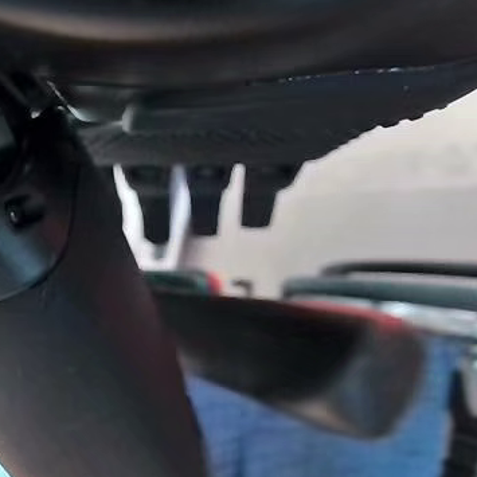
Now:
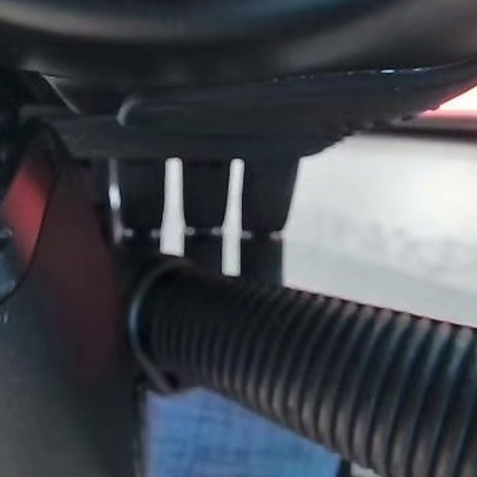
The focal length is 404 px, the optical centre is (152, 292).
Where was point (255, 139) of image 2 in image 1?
on the gripper
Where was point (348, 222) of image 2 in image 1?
[419, 154]
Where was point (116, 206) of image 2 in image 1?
hidden
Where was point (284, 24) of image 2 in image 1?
on the gripper
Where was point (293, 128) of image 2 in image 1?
on the gripper
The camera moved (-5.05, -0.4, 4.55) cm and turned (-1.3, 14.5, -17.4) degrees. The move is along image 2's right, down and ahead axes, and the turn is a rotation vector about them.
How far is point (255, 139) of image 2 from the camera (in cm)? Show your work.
In image 1: it moves with the camera, so can't triangulate
Depth by eye ≈ 7.4 cm
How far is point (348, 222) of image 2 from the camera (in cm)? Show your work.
In image 1: (419, 154)
Lens distortion: small
With the camera's turn undone = (419, 154) rotated by (1.3, -14.5, 17.4) degrees = (318, 224)
Disparity in x = 318 − 348 = -30 px
Pixels from centre = 318 − 152 = 166 px
Depth = (focal length × move right − pixels from centre × move ahead) ÷ disparity = (404 × (-5.05) − 166 × 4.55) ÷ (-30) = (-2040.2 − 755.3) ÷ (-30) = -2795.5 ÷ (-30) = 93.2 cm
